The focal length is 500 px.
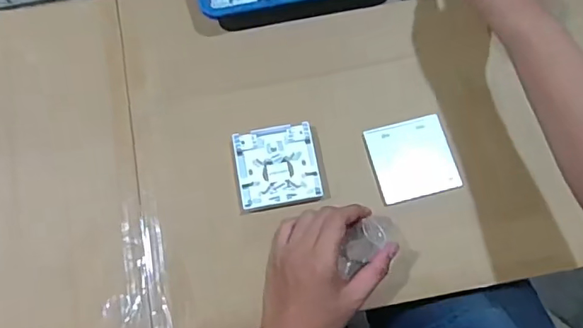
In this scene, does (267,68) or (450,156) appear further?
(267,68)

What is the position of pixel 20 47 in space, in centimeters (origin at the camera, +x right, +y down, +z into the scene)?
(-34.3, -14.8, 63.1)

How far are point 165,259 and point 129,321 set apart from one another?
0.07m

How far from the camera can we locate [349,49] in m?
0.62

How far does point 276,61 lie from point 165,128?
0.16 metres

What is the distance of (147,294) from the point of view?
1.695ft

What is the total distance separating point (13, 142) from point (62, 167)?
0.07 m

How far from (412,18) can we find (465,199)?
0.23 meters

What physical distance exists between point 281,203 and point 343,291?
4.87 inches

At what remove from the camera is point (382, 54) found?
2.017 ft

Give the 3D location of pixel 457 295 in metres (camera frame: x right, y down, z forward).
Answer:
(0.178, 0.141, 0.534)

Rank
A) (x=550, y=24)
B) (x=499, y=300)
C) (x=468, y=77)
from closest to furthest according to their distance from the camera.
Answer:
(x=550, y=24) < (x=499, y=300) < (x=468, y=77)

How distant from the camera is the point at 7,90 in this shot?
0.62 meters

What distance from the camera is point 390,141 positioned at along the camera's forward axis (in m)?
0.56

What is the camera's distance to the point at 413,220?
0.54 meters

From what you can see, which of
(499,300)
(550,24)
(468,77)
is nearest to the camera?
(550,24)

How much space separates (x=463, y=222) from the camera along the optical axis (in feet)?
1.76

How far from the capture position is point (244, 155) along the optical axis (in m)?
0.55

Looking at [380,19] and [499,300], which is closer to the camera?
[499,300]

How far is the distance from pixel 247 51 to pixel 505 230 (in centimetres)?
36.4

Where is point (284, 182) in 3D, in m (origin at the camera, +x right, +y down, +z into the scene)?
(-0.007, 0.020, 0.545)

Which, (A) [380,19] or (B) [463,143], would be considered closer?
(B) [463,143]

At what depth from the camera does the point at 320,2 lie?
2.020 feet
